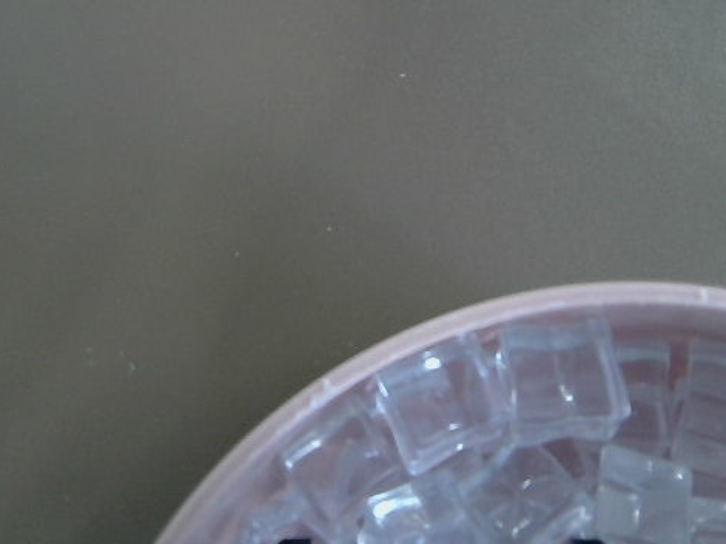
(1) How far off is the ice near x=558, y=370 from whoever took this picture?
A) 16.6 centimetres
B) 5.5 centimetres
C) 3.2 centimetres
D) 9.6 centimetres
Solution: A
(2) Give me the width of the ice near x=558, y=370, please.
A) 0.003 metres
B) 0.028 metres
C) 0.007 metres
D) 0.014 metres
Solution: B
